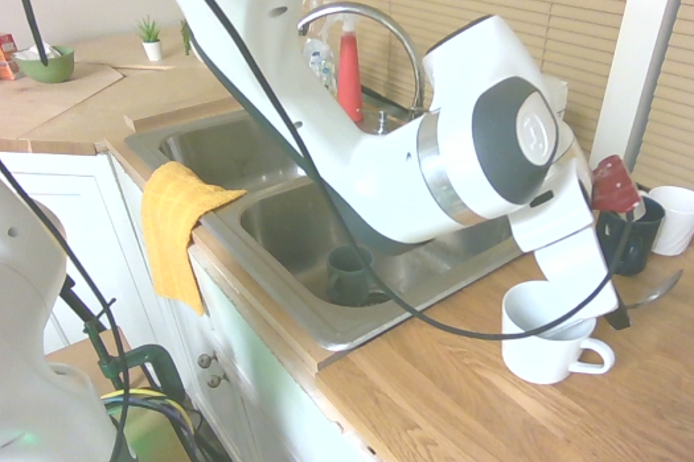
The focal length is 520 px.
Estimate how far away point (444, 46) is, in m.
0.403
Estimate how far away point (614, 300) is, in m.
0.427
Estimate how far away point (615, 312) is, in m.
0.533
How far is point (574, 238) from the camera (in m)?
0.421
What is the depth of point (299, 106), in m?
0.371
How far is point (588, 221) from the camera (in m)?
0.407
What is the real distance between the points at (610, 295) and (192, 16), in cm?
36.2
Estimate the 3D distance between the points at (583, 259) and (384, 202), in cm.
16.7
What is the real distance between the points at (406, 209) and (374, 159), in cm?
5.0
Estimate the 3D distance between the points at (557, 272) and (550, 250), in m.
0.019
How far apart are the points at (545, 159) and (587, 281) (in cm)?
11.6
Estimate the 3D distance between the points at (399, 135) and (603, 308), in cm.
21.9
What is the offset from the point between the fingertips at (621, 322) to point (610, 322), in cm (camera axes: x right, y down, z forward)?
-1.7, -0.1, -1.0
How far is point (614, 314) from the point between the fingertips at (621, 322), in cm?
2.7
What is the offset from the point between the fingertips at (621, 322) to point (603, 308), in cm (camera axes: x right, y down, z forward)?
-7.1, -2.7, -12.4
